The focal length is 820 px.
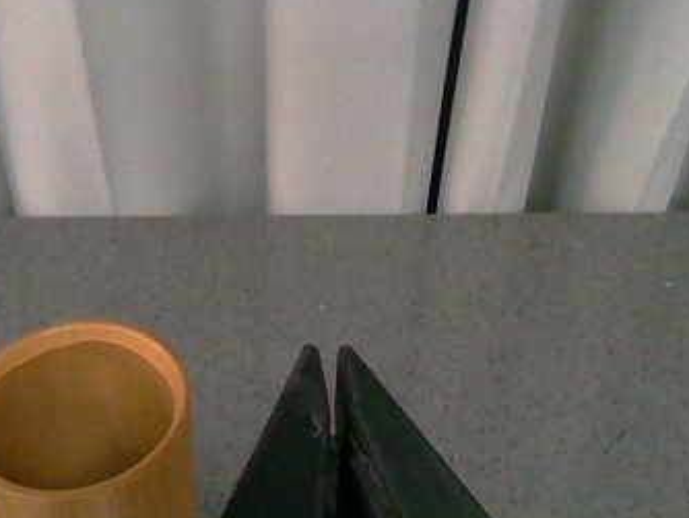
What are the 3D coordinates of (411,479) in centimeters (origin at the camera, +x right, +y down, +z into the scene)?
(0.6, 2.0, 7.9)

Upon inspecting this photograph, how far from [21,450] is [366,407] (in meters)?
0.263

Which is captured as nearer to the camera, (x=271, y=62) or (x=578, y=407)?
(x=578, y=407)

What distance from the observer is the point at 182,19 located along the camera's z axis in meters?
0.524

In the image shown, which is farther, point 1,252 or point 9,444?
point 1,252

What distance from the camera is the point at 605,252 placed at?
598 mm

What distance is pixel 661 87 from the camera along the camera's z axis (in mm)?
577

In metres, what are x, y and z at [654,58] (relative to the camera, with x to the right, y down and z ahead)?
(0.206, -0.135, 0.568)

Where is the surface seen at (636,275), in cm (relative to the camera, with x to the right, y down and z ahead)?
(19.4, 1.0, 58.2)

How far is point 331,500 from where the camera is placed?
3.10 inches

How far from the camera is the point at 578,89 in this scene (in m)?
0.616

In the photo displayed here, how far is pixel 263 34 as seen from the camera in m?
0.537

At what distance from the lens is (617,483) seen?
44.2 centimetres

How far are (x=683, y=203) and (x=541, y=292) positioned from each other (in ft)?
0.666

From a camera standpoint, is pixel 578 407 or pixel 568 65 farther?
pixel 568 65

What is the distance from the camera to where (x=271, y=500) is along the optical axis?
0.075 m

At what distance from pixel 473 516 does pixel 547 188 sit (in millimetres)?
611

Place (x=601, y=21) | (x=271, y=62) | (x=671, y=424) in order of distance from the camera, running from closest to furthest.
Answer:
(x=671, y=424), (x=271, y=62), (x=601, y=21)

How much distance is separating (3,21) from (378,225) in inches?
11.62

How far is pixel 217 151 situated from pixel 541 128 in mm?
240

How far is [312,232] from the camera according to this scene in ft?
1.943

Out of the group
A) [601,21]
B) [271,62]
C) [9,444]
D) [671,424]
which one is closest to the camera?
[9,444]

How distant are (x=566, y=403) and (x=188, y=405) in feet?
0.865
